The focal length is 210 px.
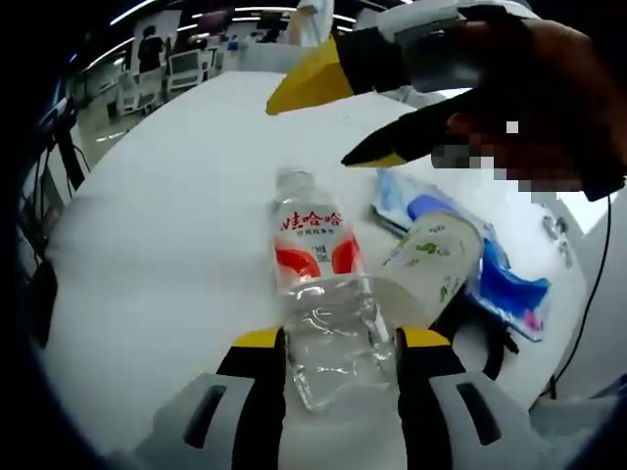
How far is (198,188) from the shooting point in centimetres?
17.7

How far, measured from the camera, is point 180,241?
0.139 metres

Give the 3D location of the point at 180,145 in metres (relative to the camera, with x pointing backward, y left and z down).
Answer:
(-0.214, 0.222, -0.138)

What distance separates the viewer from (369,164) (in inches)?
5.49

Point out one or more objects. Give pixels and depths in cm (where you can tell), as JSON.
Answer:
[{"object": "white counter", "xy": [167, 215], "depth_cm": 14.7}, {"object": "paper cup", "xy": [431, 259], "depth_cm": 11.9}, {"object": "water bottle", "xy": [318, 284]}]

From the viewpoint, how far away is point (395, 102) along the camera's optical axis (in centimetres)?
78.7

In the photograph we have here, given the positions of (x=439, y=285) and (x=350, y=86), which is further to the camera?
(x=439, y=285)

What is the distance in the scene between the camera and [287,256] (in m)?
0.102

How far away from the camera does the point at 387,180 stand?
9.38 inches

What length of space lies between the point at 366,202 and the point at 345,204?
29 millimetres

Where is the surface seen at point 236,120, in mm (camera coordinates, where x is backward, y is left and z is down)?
(-287, 171, -209)

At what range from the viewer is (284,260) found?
0.332 ft

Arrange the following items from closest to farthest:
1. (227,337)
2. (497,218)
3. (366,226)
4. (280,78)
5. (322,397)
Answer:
(322,397)
(227,337)
(366,226)
(497,218)
(280,78)

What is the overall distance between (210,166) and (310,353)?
22.4 cm

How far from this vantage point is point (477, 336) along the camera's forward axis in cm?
15.7

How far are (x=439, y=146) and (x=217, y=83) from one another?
725 mm

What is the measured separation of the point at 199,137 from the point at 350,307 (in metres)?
0.313

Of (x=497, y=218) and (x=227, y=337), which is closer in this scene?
(x=227, y=337)
